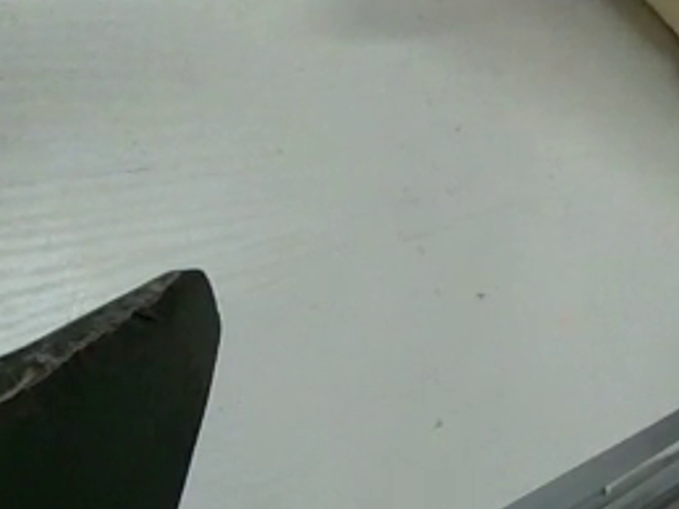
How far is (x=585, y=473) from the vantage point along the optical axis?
1.132 ft

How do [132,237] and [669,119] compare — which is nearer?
[132,237]

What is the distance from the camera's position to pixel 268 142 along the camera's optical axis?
242 millimetres

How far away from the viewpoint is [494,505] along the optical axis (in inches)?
12.30

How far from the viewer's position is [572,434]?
33.3 centimetres

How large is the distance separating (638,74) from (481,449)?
5.17 inches

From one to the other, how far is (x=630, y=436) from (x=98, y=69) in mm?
230

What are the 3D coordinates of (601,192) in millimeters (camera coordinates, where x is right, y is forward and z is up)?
(84, 324, 20)

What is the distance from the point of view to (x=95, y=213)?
219 millimetres

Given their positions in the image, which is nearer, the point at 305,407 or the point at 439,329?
the point at 305,407

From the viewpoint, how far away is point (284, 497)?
261mm

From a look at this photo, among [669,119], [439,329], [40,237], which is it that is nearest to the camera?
[40,237]

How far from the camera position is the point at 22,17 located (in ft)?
0.667

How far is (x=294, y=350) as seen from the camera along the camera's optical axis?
256 mm

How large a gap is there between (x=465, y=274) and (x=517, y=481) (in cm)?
7.3

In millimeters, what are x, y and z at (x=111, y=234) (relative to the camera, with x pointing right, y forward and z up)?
(-46, 222, 4)

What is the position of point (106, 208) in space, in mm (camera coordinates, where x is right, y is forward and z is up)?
(-46, 220, 10)

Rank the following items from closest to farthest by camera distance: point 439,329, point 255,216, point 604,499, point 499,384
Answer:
point 255,216 → point 439,329 → point 499,384 → point 604,499

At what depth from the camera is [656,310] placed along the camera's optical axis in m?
0.354

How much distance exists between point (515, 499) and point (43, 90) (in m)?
0.191

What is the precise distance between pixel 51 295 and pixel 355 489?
0.100m

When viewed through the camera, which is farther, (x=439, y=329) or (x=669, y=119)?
(x=669, y=119)
